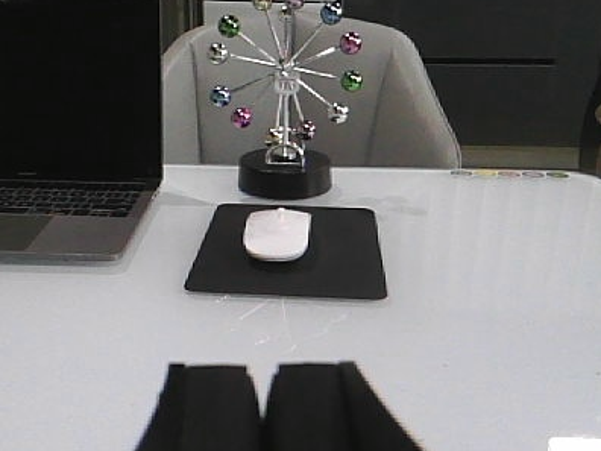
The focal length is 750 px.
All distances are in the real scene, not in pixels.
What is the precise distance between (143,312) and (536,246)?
1.192ft

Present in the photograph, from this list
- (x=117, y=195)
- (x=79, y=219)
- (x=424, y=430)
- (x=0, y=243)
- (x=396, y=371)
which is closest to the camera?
(x=424, y=430)

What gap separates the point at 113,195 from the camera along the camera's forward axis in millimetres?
773

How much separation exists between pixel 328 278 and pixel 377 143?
0.439m

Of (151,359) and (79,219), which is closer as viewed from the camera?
(151,359)

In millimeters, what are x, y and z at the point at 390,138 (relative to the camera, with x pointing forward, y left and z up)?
(1003, -120, 115)

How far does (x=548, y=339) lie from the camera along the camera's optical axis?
54.1 centimetres

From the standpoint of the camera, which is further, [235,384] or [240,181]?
[240,181]

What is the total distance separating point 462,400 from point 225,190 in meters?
0.426

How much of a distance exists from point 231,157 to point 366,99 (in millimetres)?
206

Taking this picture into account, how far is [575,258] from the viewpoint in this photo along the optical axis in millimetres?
674

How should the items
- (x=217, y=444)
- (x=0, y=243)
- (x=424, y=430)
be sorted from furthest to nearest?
(x=0, y=243) > (x=424, y=430) > (x=217, y=444)

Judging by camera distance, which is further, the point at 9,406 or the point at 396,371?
the point at 396,371

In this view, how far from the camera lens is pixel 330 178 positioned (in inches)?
32.74

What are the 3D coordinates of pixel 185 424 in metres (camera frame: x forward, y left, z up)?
(0.098, 0.015, -0.026)

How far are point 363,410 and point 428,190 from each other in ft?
2.463

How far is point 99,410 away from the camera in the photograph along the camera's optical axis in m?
0.445

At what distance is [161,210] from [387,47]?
440mm

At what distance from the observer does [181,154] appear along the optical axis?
40.40 inches

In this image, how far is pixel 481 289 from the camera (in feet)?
2.006

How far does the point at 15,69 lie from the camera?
2.597 ft

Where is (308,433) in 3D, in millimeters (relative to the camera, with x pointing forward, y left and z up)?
(99, -1, -27)

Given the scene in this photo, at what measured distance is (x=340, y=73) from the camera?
1.026 meters
